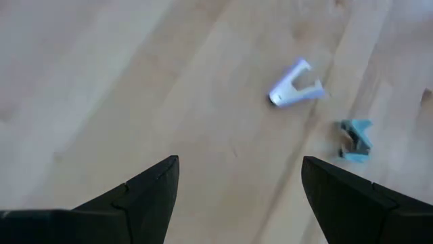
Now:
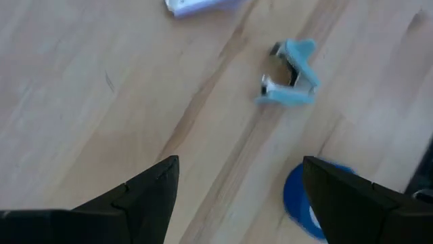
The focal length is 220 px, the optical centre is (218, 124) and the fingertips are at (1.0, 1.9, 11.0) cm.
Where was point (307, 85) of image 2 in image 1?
[364, 147]
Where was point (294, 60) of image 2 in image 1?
[356, 132]
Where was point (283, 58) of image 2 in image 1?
[349, 131]
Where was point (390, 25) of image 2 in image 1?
[408, 100]
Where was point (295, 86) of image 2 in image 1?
[357, 148]
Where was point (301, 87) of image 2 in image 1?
[362, 149]
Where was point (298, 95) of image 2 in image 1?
[362, 155]
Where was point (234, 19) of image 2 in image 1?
[308, 105]
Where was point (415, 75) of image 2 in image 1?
out of view
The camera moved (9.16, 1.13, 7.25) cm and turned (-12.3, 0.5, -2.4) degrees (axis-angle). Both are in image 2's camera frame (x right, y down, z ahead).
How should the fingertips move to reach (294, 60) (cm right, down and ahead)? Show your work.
In image 1: (356, 132)
Lens distortion: small
Corrected for the turn = (356, 132) rotated by (12.3, -0.5, 2.4) degrees = (356, 90)
Shift in x = 356 - 294 = 62 px
Pixels from centre = 356 - 218 = 138 px
Depth = (focal length * move right - pixels from centre * move ahead) / shift = (220 * 9.16 - 138 * 7.25) / 62 = (2015.2 - 1000.5) / 62 = 1014.7 / 62 = 16.4 cm
Right of the camera = (x - centre x) * depth / focal length = (294 - 218) * 16.4 / 220 = 5.7 cm
Down from the camera = (y - centre y) * depth / focal length = (60 - 124) * 16.4 / 220 = -4.8 cm
From the fingertips = (right, down, depth) - fingertips = (5.7, -4.8, 16.4) - (1.0, 1.9, 11.0) = (4.7, -6.7, 5.4) cm
Between the fingers? no
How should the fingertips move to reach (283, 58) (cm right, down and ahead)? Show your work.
In image 1: (349, 131)
Lens distortion: small
Corrected for the turn = (349, 131) rotated by (12.3, -0.5, 2.4) degrees = (349, 89)
Shift in x = 349 - 283 = 66 px
Pixels from centre = 349 - 218 = 131 px
Depth = (focal length * move right - pixels from centre * move ahead) / shift = (220 * 9.16 - 131 * 7.25) / 66 = (2015.2 - 949.75) / 66 = 1065.45 / 66 = 16.1 cm
Right of the camera = (x - centre x) * depth / focal length = (283 - 218) * 16.1 / 220 = 4.8 cm
Down from the camera = (y - centre y) * depth / focal length = (58 - 124) * 16.1 / 220 = -4.8 cm
From the fingertips = (right, down, depth) - fingertips = (4.8, -4.8, 16.1) - (1.0, 1.9, 11.0) = (3.8, -6.7, 5.1) cm
Between the fingers? no
